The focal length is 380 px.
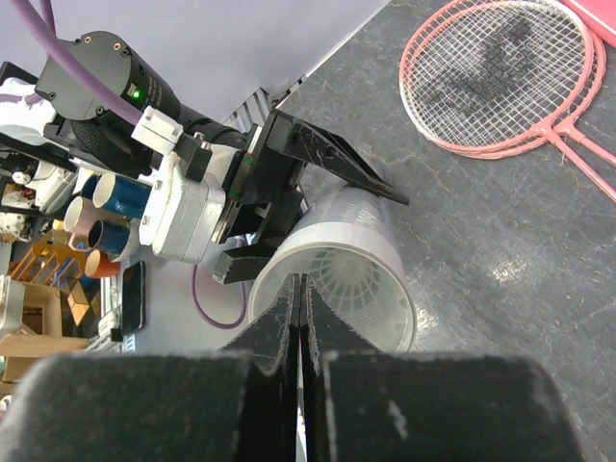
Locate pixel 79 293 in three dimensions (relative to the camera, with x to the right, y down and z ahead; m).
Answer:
(-1.578, 0.425, 2.596)

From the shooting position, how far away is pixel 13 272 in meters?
2.71

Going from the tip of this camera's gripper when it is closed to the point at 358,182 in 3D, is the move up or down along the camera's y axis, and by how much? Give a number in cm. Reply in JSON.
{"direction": "up", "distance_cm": 5.6}

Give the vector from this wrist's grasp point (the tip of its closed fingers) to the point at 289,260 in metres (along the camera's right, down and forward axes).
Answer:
(-0.006, -0.008, 0.022)

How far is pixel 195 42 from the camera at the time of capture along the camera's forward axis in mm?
651

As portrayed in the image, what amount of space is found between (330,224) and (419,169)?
1.181 feet

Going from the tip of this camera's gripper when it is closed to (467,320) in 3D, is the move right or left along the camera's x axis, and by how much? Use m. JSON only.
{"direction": "right", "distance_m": 0.176}

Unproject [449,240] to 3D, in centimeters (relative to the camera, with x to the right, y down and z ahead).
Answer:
(16.9, 1.0, 44.2)

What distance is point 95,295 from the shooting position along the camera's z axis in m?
2.53

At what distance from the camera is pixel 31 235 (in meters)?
3.70

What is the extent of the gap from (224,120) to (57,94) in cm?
59.8

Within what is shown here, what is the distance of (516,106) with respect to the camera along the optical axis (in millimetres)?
426

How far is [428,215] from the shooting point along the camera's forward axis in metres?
0.47

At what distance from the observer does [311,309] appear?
10.5 centimetres

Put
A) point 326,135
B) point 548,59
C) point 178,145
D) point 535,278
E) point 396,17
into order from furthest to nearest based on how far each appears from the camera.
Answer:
point 396,17 → point 548,59 → point 535,278 → point 326,135 → point 178,145

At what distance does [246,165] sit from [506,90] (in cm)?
35.8

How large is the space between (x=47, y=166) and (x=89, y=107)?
4.286 ft

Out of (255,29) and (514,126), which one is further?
(255,29)

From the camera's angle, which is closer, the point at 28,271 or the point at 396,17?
the point at 396,17

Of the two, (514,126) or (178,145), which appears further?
(514,126)

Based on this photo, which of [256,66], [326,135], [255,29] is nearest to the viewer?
[326,135]

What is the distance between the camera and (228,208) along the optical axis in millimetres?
250

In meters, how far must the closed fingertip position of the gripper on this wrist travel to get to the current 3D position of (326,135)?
0.16

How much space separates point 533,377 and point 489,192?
0.45 meters

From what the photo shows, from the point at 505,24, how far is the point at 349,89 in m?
0.23

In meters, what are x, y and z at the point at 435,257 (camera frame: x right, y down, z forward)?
(0.154, 0.030, 0.447)

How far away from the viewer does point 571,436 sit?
30 millimetres
